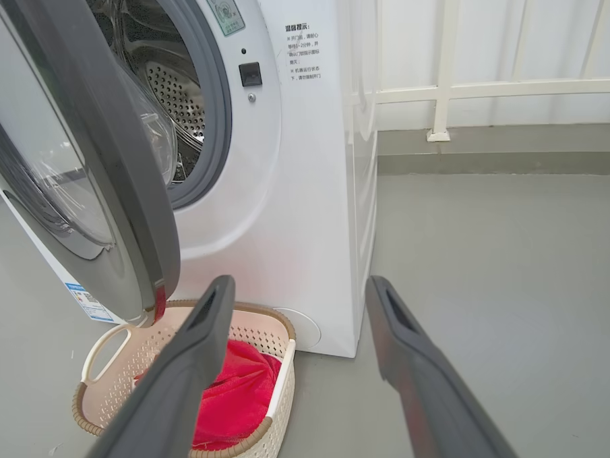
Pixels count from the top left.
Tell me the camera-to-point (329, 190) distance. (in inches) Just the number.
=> 16.0
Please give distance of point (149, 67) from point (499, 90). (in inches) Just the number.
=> 43.4
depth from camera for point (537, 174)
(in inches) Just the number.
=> 44.6
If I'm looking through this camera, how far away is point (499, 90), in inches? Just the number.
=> 46.4
